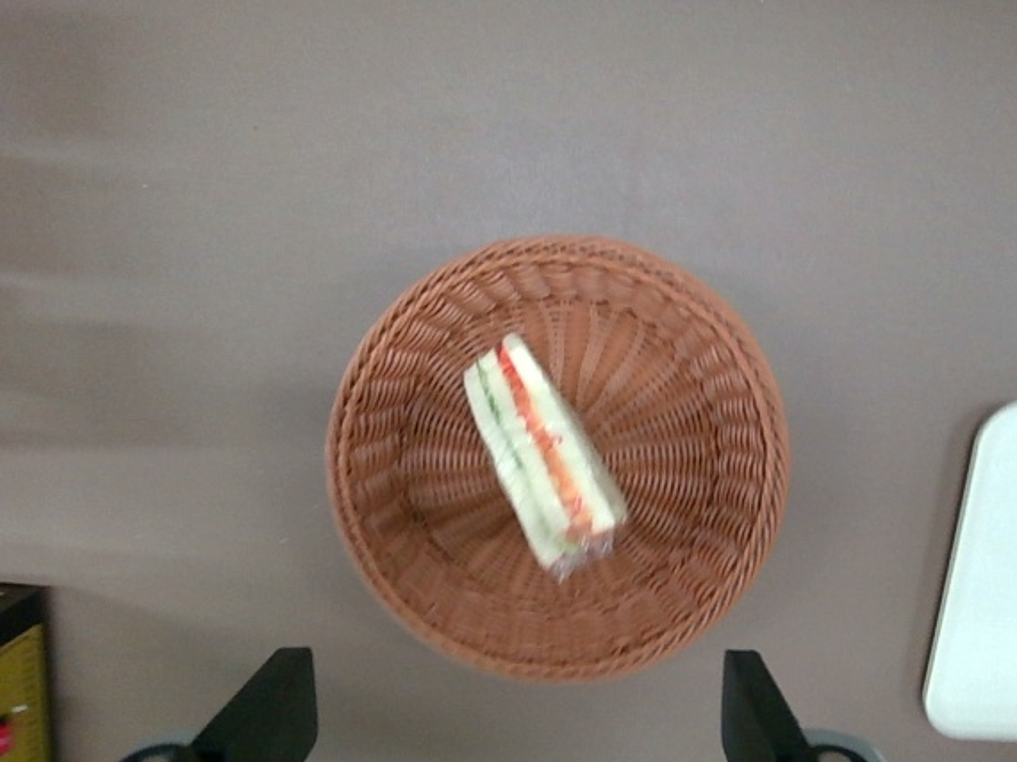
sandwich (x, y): x=539, y=457
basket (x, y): x=714, y=538
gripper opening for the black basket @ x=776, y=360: Not visible.
